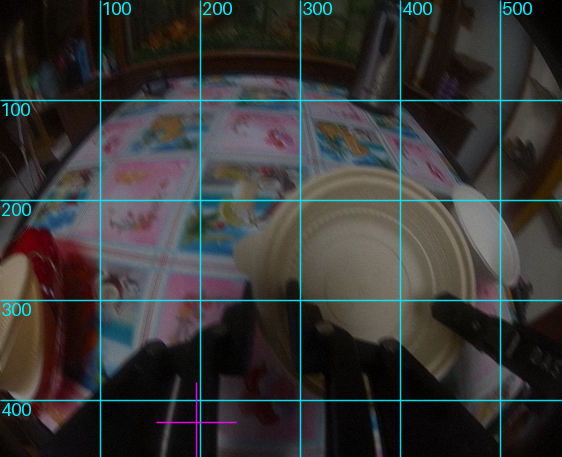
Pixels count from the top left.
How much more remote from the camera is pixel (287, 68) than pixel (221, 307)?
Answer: 80.4 cm
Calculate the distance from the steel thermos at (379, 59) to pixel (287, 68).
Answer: 85.5 cm
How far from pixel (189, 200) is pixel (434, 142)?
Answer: 55.0 cm
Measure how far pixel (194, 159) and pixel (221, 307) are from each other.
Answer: 18.8 cm
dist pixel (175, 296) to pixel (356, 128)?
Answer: 38.5 cm
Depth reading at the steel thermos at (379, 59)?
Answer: 30.9 cm
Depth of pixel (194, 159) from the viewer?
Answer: 25.4 cm
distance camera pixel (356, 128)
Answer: 34.5 cm
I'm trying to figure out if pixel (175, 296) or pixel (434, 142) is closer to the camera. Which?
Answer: pixel (175, 296)
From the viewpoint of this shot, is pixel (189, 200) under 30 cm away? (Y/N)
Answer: Y
